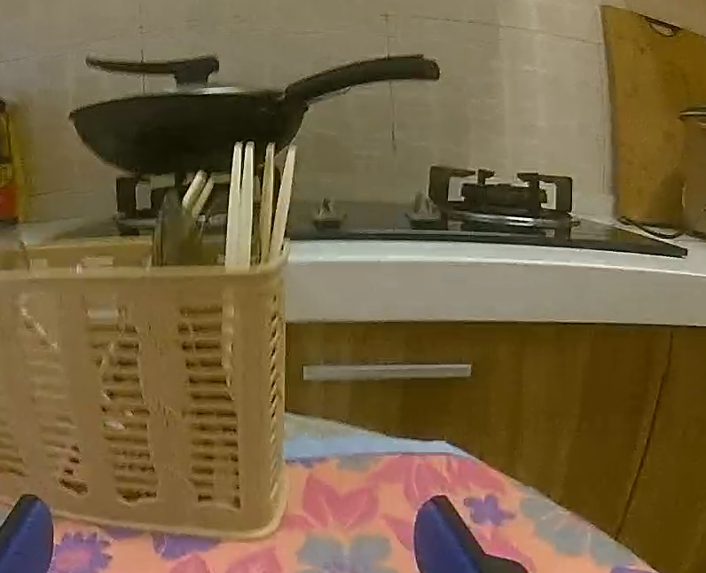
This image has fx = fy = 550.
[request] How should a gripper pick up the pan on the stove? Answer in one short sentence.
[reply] Grip it firmly by its long handle and keep it level so the lid doesn't slide off.
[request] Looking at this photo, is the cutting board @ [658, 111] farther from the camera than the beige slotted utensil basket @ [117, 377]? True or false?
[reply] True
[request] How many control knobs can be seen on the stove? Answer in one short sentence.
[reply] Two control knobs can be seen on the stove.
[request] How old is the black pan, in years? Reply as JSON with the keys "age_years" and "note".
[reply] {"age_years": null, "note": "The pan's age can't be told from the photo."}
